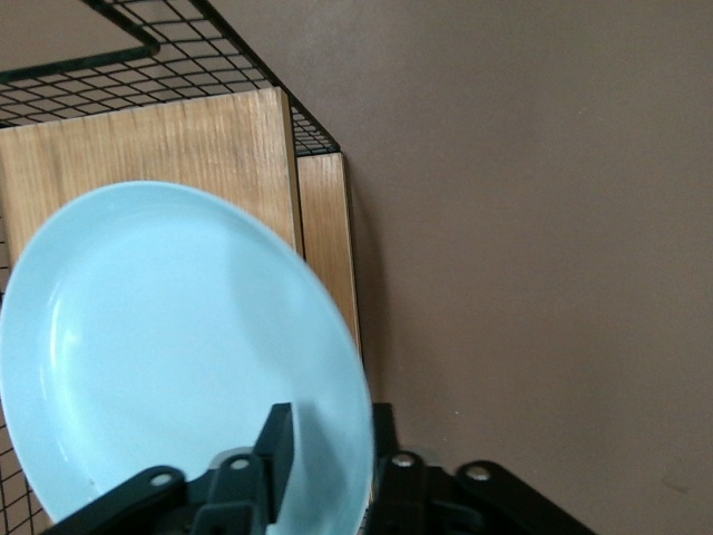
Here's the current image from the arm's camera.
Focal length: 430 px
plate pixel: [167, 346]
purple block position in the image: not in this picture
